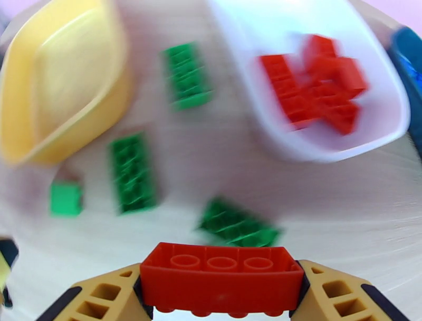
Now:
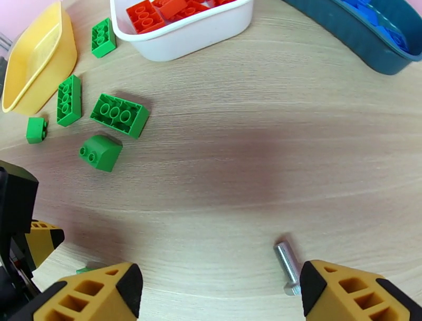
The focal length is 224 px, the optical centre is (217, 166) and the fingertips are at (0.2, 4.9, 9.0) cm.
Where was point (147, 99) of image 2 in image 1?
[268, 209]
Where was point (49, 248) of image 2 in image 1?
out of view
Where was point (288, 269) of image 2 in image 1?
out of view
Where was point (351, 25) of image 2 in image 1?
out of view
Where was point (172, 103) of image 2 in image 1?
[303, 219]
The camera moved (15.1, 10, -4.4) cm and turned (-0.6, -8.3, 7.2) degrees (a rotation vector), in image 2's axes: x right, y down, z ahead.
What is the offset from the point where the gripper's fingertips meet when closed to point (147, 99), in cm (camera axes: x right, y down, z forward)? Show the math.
In image 1: (268, 209)
Lens distortion: small
Without the rotation = (268, 209) rotated by (0.6, 8.3, -7.2) degrees = (309, 199)
Disparity in x = 309 - 147 = 162 px
Pixels from centre = 309 - 217 = 92 px
Depth = (focal length × move right - pixels from centre × move ahead) / disparity = (224 × 15.1 - 92 × (-4.4)) / 162 = (3382.4 - (-404.8)) / 162 = 3787.2 / 162 = 23.4 cm
Right of the camera ≈ -7.8 cm
Down from the camera ≈ -7.5 cm
Offset = (right, down, depth) - fingertips = (-7.8, -7.5, 23.4) - (0.2, 4.9, 9.0) = (-8.0, -12.4, 14.4) cm
Would the fingertips close on that exact spot? no
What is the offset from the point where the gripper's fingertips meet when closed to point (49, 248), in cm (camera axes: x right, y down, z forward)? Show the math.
In image 1: out of view, so can't triangulate
Depth ≈ 18.3 cm
Right of the camera ≈ -19.4 cm
Down from the camera ≈ 9.4 cm
Offset = (right, down, depth) - fingertips = (-19.4, 9.4, 18.3) - (0.2, 4.9, 9.0) = (-19.6, 4.5, 9.3) cm
Would the fingertips close on that exact spot? no
